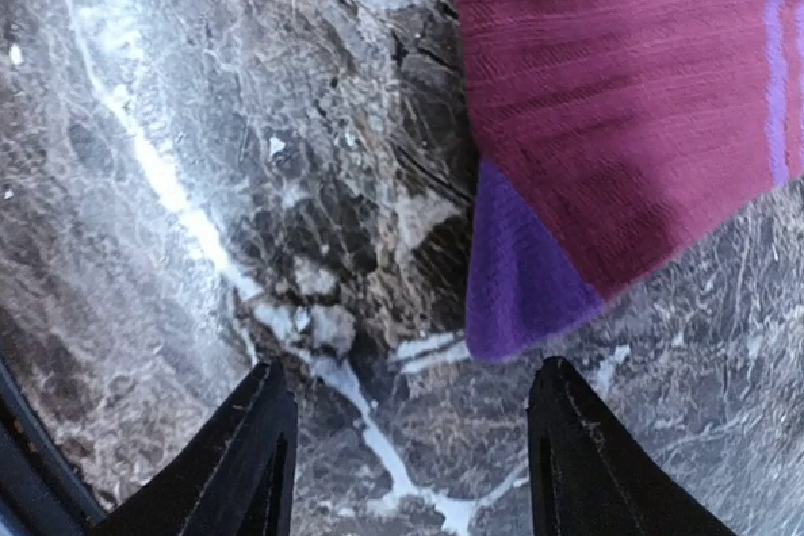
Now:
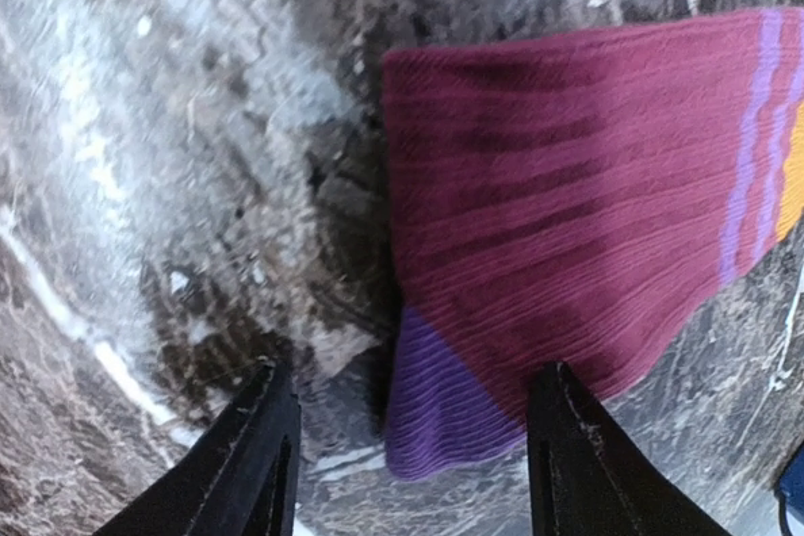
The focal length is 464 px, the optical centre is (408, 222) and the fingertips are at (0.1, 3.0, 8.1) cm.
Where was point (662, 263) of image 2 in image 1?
[713, 141]
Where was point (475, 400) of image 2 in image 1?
[551, 257]
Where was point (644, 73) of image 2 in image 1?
out of view
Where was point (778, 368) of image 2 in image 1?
out of view
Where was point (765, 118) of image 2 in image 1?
[787, 16]
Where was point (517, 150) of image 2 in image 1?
[564, 12]
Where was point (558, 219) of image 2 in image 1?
[609, 85]
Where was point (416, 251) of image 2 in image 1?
[486, 103]
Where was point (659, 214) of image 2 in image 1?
[703, 95]
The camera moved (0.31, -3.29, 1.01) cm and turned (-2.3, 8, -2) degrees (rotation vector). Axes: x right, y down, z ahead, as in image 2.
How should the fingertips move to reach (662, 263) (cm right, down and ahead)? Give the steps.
In image 1: (713, 141)
Lens distortion: too large to triangulate
Estimated depth ≈ 10.1 cm
Right of the camera ≈ 6.2 cm
Down from the camera ≈ 1.0 cm
Offset = (right, down, depth) − fingertips = (6.2, 1.0, 10.1) − (0.1, 3.0, 8.1) = (6.1, -2.0, 2.0) cm
Would the fingertips close on that exact spot? no
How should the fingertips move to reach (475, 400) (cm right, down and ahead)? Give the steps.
In image 1: (551, 257)
Lens distortion: small
With the camera's turn undone = (551, 257) rotated by (2.3, -8, 2) degrees = (481, 241)
Disparity in y = 241 − 400 = -159 px
Pixels from centre = 241 − 222 = 19 px
Depth = (focal length × move down − pixels from centre × move ahead) / disparity = (464 × (-3.29) − 19 × 1.01) / (-159) = (-1526.56 − 19.19) / (-159) = -1545.75 / (-159) = 9.7 cm
Right of the camera ≈ 1.5 cm
Down from the camera ≈ 4.0 cm
Offset = (right, down, depth) − fingertips = (1.5, 4.0, 9.7) − (0.1, 3.0, 8.1) = (1.4, 1.0, 1.6) cm
Would the fingertips close on that exact spot? maybe
